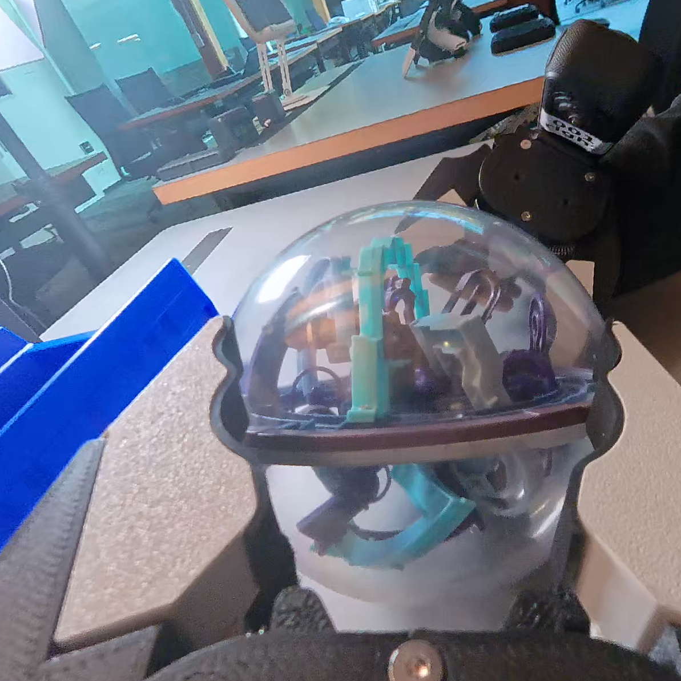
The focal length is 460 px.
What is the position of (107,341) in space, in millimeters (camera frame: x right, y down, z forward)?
(-139, 1, 321)

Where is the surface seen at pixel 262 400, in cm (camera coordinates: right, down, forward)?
(-1.9, 1.7, 13.5)

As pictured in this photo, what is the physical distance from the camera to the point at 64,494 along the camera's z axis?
0.08 metres

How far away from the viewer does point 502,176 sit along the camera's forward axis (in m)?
0.25

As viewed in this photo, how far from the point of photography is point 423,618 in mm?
194

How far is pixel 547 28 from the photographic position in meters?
0.86

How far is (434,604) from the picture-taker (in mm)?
196

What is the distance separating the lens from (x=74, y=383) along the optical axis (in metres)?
0.29

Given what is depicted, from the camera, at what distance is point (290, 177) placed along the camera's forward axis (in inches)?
33.49

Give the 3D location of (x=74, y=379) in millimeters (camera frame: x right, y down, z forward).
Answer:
(-145, 24, 295)

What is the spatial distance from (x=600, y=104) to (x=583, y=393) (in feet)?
0.43

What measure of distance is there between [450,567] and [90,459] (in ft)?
0.32

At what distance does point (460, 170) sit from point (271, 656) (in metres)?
0.26

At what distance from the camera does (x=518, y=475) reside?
0.12m

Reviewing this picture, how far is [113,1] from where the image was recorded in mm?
5530
